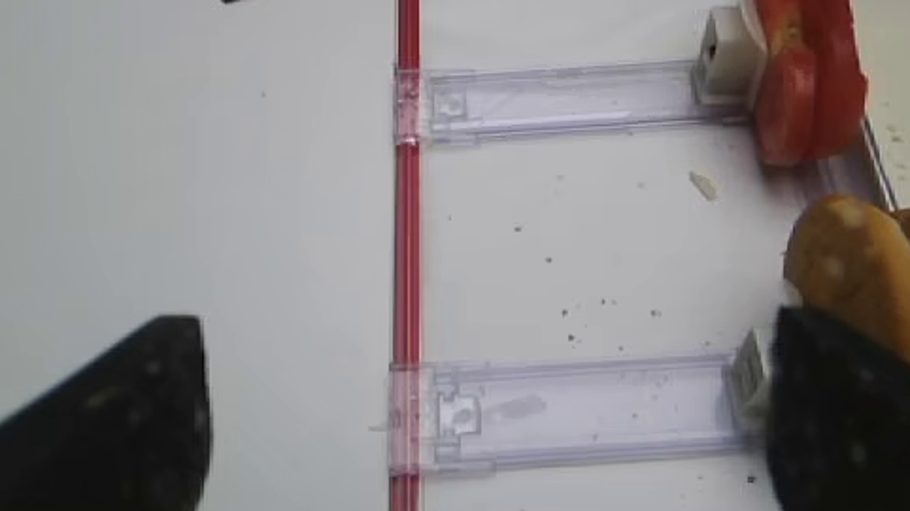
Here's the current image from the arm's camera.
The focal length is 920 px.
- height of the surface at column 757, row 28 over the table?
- 5 cm
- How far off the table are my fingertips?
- 21 cm
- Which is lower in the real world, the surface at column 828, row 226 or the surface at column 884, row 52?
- the surface at column 884, row 52
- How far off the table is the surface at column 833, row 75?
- 6 cm
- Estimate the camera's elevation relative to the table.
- 33 cm
